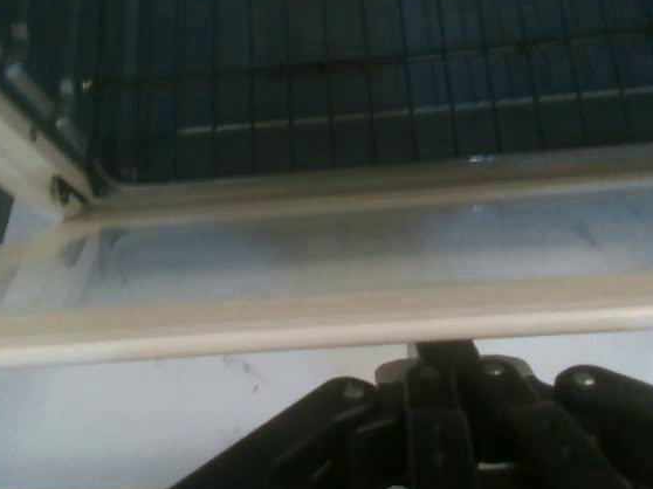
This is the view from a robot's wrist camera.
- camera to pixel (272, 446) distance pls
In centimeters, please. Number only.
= 11.6
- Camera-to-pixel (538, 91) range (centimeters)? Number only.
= 44.7
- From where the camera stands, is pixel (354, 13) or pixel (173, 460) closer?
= pixel (173, 460)
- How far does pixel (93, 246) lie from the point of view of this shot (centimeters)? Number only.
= 42.7
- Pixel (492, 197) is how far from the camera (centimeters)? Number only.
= 43.2
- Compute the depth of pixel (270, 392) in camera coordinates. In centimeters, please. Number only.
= 40.7
